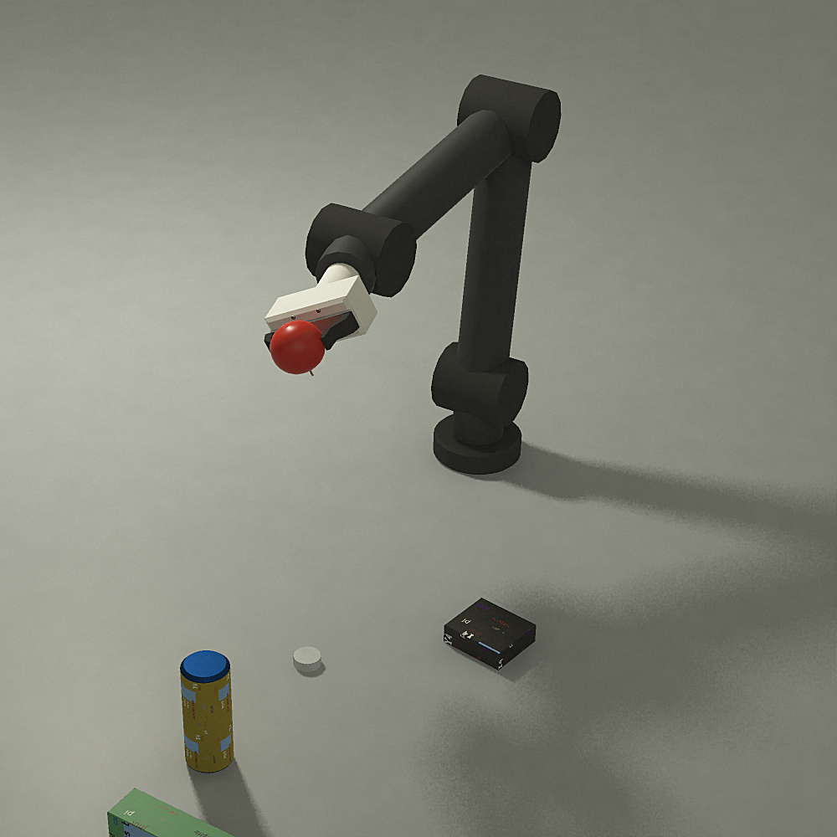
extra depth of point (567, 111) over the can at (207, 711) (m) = 1.79
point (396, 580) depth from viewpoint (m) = 2.22
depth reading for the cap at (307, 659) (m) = 2.06
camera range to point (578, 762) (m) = 1.93
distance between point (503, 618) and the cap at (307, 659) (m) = 0.24
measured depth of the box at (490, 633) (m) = 2.08
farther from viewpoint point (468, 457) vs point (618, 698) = point (468, 457)
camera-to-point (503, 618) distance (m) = 2.11
